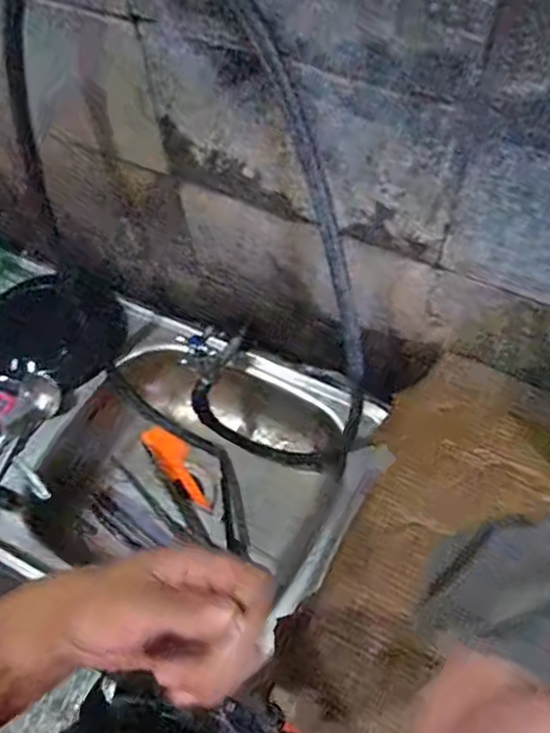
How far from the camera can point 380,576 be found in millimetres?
479

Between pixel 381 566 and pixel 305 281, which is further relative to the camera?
pixel 305 281

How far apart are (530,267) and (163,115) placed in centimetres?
37.4

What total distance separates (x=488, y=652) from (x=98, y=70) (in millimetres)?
589

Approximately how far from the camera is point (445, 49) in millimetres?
421

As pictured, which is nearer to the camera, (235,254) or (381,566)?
(381,566)

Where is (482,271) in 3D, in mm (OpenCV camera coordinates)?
(190, -83, 540)

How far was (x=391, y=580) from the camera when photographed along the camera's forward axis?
474 mm

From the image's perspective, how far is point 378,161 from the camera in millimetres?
516

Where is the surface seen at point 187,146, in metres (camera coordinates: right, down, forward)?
(-0.088, -0.217, 0.623)

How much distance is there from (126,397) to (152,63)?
444mm

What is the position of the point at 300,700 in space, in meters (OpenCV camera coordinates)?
(0.021, 0.270, 0.428)

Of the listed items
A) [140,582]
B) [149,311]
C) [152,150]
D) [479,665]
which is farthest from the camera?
[149,311]

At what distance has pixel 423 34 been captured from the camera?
0.424 meters

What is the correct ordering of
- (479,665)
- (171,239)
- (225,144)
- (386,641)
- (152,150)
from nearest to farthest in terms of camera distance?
(479,665) < (386,641) < (225,144) < (152,150) < (171,239)

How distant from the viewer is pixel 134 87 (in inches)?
23.13

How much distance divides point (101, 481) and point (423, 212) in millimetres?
555

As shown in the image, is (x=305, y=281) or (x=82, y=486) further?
(x=82, y=486)

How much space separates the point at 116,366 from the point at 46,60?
1.247 ft

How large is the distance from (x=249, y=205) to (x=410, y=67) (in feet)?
0.796

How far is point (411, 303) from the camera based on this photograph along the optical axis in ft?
1.999

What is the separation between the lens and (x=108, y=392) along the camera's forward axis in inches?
32.64

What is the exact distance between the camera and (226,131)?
1.892 feet
